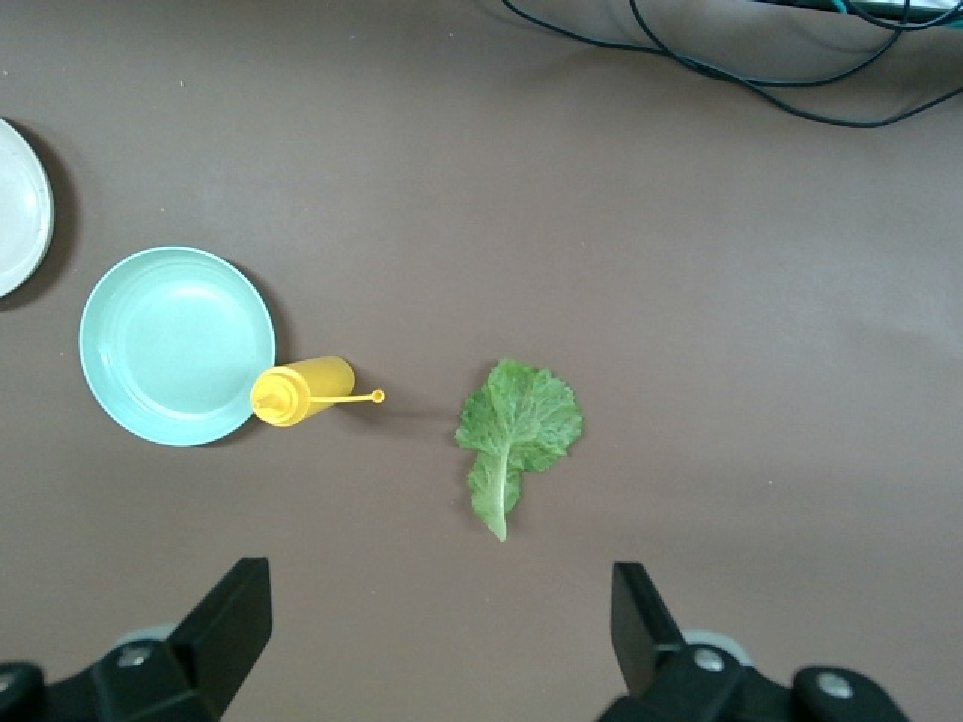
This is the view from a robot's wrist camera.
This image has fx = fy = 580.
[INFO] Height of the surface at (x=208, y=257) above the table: 28 mm
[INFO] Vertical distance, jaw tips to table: 431 mm
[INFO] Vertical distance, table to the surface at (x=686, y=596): 0 mm
